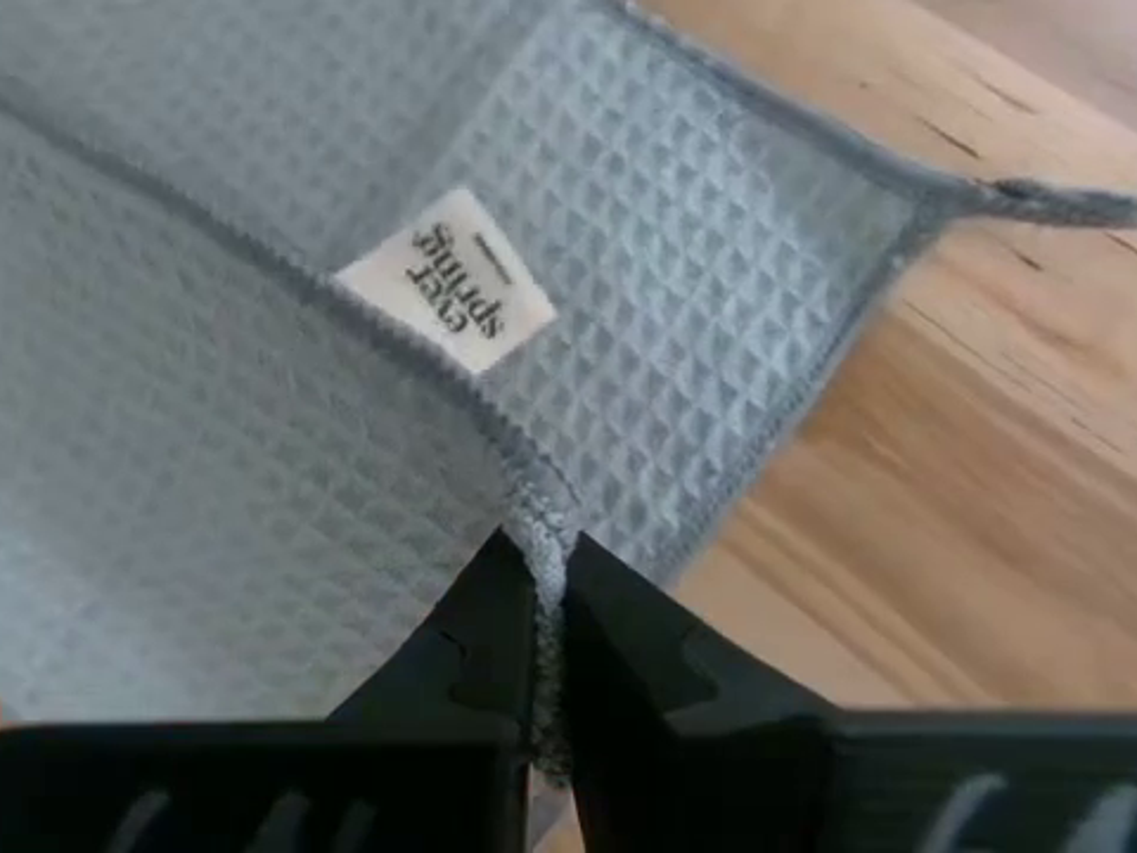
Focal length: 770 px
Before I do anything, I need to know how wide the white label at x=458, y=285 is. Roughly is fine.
28 mm
